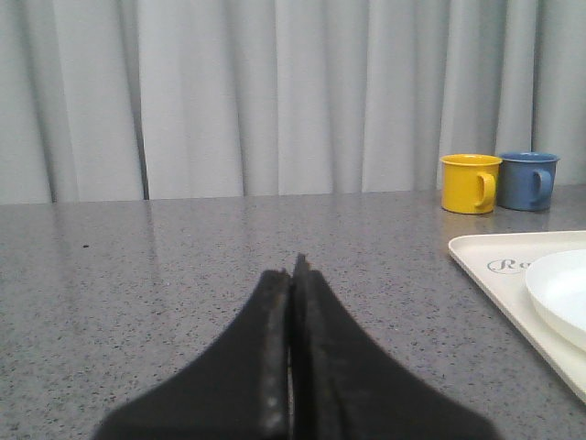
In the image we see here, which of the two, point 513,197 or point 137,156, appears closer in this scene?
point 513,197

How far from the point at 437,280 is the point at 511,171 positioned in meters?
0.267

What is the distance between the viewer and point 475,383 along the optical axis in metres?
0.266

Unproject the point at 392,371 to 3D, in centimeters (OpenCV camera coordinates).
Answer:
(1.6, 2.7, 7.2)

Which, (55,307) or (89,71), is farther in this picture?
(89,71)

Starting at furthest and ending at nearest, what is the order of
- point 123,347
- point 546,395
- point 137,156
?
point 137,156
point 123,347
point 546,395

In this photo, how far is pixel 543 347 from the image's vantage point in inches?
11.12

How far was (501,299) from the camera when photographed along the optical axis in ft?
1.121

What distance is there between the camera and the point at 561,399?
9.85 inches

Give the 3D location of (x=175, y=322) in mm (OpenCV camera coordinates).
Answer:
(-91, 94, 348)

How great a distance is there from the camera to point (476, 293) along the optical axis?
0.374 metres

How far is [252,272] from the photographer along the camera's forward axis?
432 millimetres

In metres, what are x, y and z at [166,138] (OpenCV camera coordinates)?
(-0.197, -0.094, 0.697)

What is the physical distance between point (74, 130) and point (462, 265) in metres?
0.586

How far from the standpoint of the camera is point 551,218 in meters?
0.559

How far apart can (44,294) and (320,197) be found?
412 mm

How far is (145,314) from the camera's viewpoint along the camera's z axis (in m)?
0.361

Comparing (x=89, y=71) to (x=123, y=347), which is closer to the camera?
(x=123, y=347)

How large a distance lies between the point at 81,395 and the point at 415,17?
2.080 ft

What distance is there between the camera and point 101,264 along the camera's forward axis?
47.1cm

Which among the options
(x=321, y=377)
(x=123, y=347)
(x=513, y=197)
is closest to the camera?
(x=321, y=377)

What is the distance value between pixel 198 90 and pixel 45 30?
0.237 metres

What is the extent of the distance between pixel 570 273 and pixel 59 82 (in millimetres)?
704
